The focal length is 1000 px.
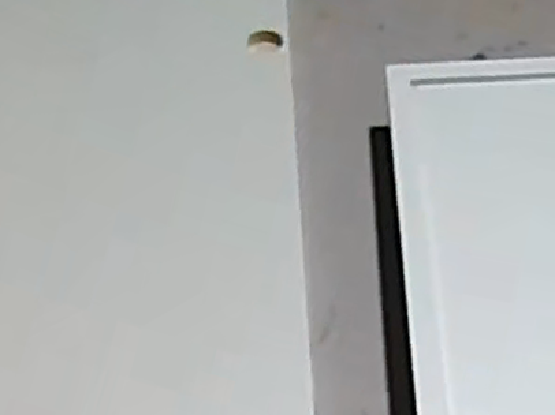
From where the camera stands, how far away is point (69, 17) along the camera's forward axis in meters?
0.925

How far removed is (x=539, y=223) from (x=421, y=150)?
0.362 ft

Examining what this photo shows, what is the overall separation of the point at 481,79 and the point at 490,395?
25.9cm

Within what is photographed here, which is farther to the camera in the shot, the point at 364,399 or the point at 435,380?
the point at 364,399

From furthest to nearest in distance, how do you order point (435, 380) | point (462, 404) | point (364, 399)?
1. point (462, 404)
2. point (364, 399)
3. point (435, 380)

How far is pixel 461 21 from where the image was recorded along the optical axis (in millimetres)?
993

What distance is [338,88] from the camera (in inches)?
35.62

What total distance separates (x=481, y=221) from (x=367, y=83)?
0.187m

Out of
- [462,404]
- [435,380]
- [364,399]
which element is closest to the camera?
[435,380]

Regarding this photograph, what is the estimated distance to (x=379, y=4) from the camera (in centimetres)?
99.1

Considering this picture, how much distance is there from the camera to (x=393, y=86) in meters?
0.819

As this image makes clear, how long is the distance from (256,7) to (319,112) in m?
0.121

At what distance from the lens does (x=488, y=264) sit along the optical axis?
793mm

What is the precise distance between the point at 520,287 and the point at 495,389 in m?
0.084

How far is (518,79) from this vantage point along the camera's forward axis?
2.709 feet

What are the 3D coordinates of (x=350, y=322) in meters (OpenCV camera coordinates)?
(0.056, 0.088, 0.756)

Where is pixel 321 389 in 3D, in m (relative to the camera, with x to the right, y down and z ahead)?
(0.032, 0.132, 0.713)

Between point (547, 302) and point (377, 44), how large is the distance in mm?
312

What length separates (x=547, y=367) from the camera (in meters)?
0.772

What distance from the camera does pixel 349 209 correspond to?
2.706 feet

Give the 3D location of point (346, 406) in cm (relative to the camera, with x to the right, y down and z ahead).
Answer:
(5.0, 14.3, 70.4)
